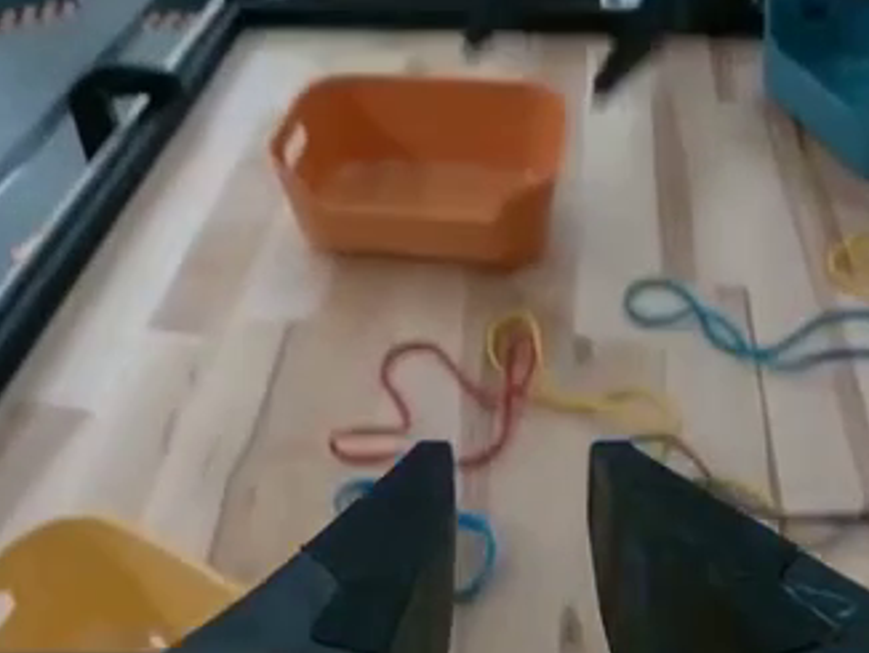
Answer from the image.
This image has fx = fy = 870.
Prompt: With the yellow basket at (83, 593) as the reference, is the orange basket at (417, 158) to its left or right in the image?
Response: right

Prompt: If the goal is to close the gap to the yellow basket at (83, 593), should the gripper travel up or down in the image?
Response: down

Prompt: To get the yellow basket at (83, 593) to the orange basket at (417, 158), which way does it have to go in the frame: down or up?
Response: up

